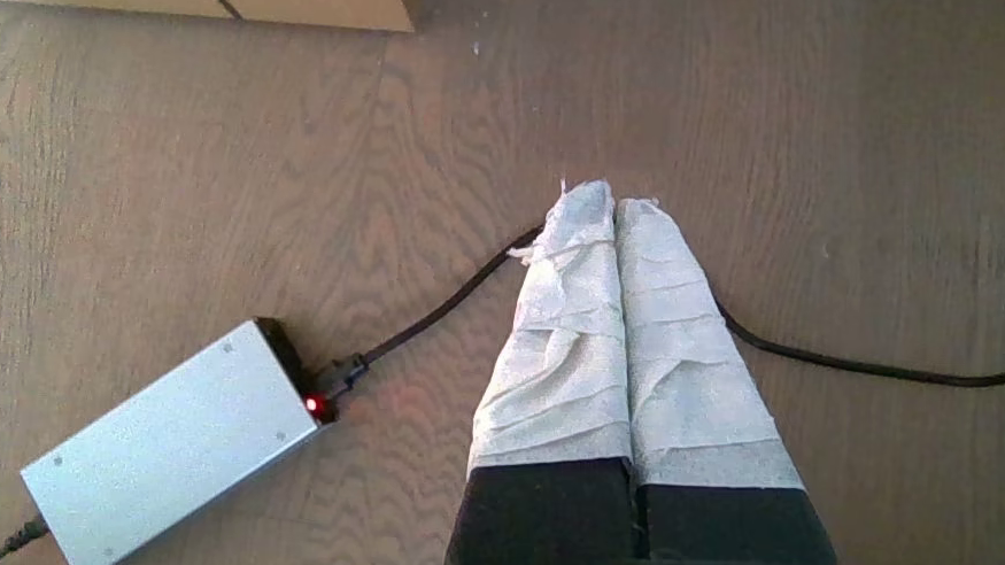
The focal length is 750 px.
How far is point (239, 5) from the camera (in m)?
0.631
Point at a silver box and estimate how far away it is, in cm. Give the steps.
Location: (205, 427)
Endpoints: (51, 527), (286, 374)
Size in the image = √((286 − 51)² + (527 − 374)²) = 280 px
Actual size ≈ 21.8 cm
Depth = focal length × actual size / size in the image = 750 × 21.8 / 280 = 58.4 cm
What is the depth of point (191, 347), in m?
0.647
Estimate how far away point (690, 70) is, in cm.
67.3
